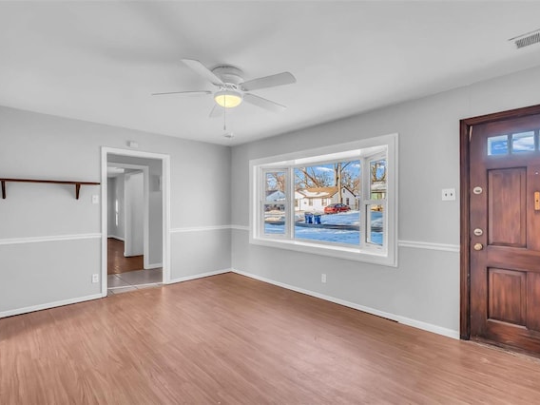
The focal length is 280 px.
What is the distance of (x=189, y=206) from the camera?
512 cm

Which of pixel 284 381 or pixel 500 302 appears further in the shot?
pixel 500 302

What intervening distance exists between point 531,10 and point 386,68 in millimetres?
947

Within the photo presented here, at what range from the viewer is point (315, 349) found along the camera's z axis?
8.63 feet

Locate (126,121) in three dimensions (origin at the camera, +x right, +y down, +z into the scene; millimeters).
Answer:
(-2037, -1160, 4024)

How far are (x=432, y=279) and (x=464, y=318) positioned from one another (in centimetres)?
44

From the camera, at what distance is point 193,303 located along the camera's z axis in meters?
3.88

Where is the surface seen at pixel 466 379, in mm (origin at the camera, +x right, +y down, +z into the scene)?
(1523, 1373, 2137)

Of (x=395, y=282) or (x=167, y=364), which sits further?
(x=395, y=282)

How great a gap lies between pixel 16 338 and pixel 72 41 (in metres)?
2.92

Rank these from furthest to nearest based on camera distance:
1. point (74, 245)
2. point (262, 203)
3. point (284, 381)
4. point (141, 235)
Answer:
1. point (141, 235)
2. point (262, 203)
3. point (74, 245)
4. point (284, 381)

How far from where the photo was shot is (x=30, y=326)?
3178 mm

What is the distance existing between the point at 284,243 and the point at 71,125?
354cm

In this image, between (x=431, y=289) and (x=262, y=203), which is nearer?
(x=431, y=289)

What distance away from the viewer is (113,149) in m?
4.28

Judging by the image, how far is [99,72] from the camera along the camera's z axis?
254 cm

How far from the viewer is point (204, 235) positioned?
5.33 metres

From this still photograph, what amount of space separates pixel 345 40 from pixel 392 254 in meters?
2.37

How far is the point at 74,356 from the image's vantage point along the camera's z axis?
100 inches

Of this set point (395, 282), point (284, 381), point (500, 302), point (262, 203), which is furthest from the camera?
point (262, 203)

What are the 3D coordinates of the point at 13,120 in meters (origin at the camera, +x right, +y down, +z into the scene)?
(-3.17, -1.02, 3.52)

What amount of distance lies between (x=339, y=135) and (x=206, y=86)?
193 centimetres

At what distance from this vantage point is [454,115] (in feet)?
9.30
